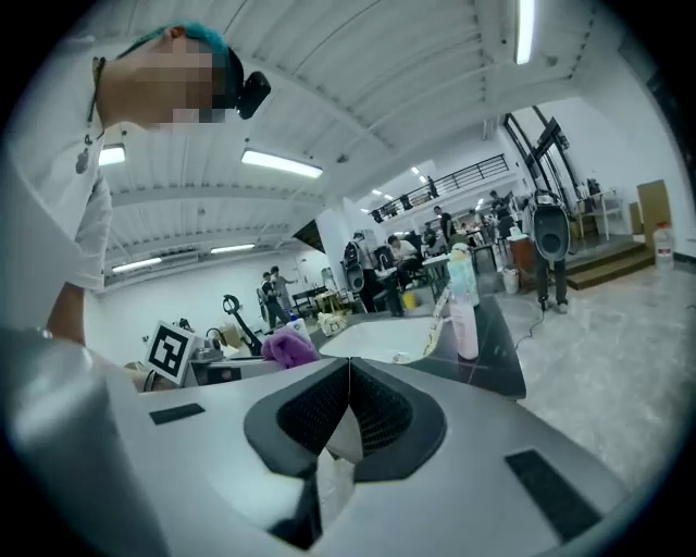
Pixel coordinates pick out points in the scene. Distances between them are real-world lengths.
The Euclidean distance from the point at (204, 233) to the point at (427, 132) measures 5.1 meters.
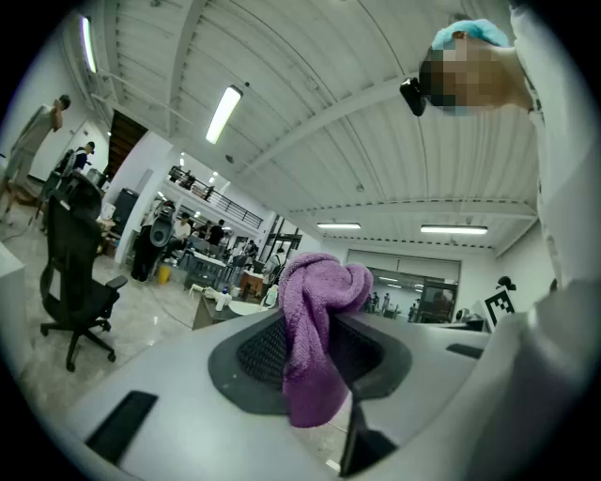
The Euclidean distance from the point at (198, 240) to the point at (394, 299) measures 5.8 meters.
